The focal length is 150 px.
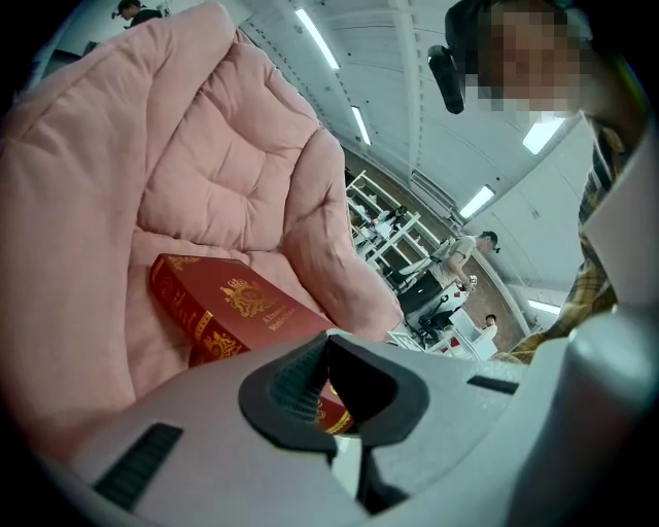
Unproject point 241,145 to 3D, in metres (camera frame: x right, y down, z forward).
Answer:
(-0.213, -0.284, 0.298)

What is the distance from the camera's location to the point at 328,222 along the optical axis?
43.9cm

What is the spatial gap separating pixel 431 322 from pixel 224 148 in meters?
4.040

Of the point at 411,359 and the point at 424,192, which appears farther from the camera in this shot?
the point at 424,192

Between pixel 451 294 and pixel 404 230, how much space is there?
1.910m

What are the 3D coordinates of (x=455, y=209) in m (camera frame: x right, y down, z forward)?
(3.052, -1.261, 3.034)

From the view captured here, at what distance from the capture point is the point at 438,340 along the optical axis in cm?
278.5

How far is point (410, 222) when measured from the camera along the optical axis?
352.6cm

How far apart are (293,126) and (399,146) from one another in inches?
159.82

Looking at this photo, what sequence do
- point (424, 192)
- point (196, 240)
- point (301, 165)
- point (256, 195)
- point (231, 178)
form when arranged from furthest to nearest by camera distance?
1. point (424, 192)
2. point (301, 165)
3. point (256, 195)
4. point (231, 178)
5. point (196, 240)

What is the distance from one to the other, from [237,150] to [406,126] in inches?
144.00

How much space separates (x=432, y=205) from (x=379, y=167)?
1.942 meters

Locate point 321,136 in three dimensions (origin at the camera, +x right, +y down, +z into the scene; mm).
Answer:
(-26, -455, 473)

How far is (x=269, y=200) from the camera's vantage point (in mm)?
399

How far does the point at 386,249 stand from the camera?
3.738m

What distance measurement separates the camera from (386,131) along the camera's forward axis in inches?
114.95

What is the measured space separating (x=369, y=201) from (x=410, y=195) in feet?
3.972

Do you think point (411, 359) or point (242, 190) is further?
point (242, 190)

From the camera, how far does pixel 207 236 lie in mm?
278

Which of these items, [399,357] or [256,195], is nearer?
[399,357]

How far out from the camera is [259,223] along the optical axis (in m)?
0.386

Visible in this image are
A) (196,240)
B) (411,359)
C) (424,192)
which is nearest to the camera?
(411,359)

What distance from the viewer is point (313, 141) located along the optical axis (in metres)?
0.460

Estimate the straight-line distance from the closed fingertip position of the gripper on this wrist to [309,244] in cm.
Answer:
33.0

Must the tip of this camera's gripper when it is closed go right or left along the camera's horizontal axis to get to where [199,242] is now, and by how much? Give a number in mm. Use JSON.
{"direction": "left", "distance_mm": 276}

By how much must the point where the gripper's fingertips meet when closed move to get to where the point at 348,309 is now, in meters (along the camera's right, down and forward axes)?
(0.038, 0.058, 0.242)

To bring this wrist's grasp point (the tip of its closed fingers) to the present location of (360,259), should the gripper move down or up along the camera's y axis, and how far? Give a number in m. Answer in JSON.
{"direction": "up", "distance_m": 0.058}
